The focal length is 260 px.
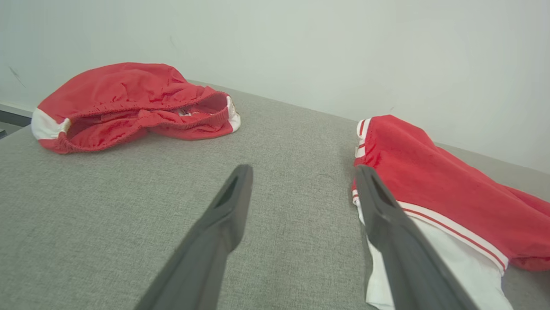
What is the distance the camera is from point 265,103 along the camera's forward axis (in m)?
0.48

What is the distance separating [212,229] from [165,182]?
0.675ft

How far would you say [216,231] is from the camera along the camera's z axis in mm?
78

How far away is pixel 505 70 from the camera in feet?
1.92

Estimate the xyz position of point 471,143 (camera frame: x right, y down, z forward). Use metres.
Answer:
(0.557, -0.034, 0.678)

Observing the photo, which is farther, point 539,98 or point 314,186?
point 539,98

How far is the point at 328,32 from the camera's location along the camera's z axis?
0.60 meters

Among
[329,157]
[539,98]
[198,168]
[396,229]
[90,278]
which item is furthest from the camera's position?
[539,98]

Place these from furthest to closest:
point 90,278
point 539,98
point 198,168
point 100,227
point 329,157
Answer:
1. point 539,98
2. point 329,157
3. point 198,168
4. point 100,227
5. point 90,278

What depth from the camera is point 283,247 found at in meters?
0.22

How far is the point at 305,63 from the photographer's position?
0.65 meters

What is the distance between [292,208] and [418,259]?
0.645ft

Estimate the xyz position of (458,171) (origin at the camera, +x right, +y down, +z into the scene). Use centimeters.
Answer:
(19.4, 1.7, 25.4)

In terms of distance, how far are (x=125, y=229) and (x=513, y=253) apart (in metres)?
0.35

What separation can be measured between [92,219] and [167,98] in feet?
0.63

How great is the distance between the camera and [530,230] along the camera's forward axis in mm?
222

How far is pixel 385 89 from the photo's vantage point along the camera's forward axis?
64.8 centimetres

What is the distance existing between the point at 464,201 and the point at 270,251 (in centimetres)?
20.0

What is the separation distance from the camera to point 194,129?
319 millimetres

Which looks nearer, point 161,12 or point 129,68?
point 129,68

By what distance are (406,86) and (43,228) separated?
71.3 cm

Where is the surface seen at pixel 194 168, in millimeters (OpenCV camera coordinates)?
(-86, 14, 283)

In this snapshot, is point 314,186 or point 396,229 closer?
point 396,229
